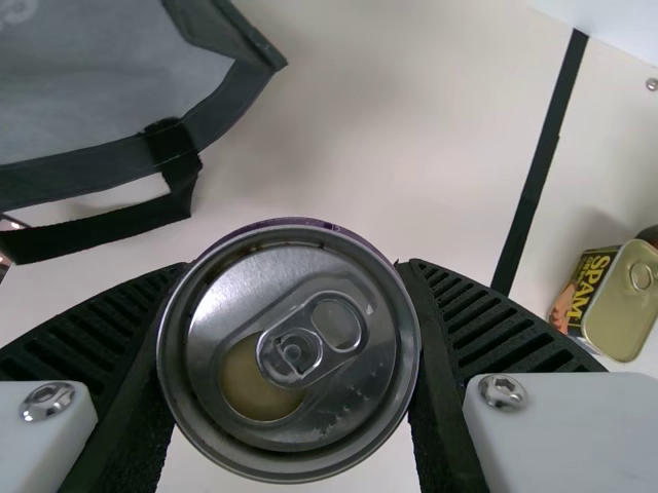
What distance separates the can located at column 289, row 334 from the dark strip located at column 512, row 251?
[A] 8.1 inches
[B] 13.4 inches
B
Do you know how wide the can located at column 289, row 334 is?
[A] 2.1 inches
[B] 1.1 inches
[C] 4.0 inches
[D] 0.6 inches
A
Can you tell me whether the dark strip located at column 512, row 251 or the can located at column 289, row 334 is closer to the camera?
[A] the dark strip
[B] the can
B
